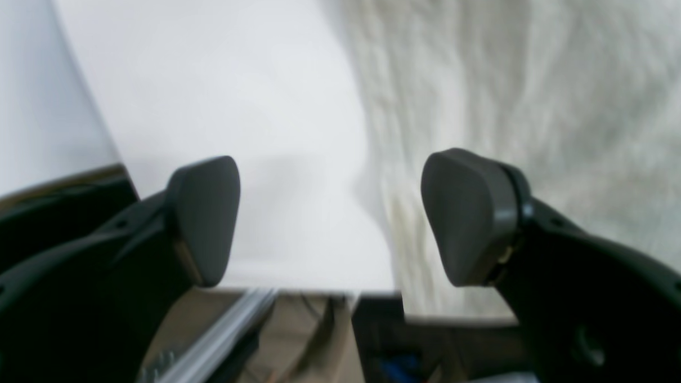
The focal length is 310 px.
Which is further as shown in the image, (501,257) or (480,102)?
(480,102)

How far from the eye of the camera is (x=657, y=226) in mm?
155

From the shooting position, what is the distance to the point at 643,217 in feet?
0.52

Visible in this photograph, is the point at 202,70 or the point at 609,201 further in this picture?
the point at 202,70

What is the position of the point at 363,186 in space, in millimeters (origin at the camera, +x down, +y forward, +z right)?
(-4, 217, 17)

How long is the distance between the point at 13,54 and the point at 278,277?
1.340ft

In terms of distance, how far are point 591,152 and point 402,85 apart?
0.11 meters

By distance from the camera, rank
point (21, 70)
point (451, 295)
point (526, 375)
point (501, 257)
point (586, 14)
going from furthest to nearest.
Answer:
point (526, 375), point (21, 70), point (451, 295), point (586, 14), point (501, 257)

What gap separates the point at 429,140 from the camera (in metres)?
0.19

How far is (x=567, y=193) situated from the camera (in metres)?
0.17

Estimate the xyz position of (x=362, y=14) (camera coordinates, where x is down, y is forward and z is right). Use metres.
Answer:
(-0.104, 0.181, 0.013)

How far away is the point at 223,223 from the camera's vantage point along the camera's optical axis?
0.317ft

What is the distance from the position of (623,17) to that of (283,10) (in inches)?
7.23

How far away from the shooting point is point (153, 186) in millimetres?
304

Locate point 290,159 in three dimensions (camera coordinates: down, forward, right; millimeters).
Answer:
(-25, 238, -39)

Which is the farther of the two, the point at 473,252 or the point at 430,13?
the point at 430,13

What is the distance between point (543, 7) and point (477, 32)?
30 millimetres

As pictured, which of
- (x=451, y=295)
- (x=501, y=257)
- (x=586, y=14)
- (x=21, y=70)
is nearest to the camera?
(x=501, y=257)

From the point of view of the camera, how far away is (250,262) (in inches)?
11.43

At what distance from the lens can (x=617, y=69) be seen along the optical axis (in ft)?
0.47

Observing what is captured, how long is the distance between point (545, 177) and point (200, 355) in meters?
0.59

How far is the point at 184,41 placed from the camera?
0.799 feet

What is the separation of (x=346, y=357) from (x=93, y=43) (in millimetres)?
920
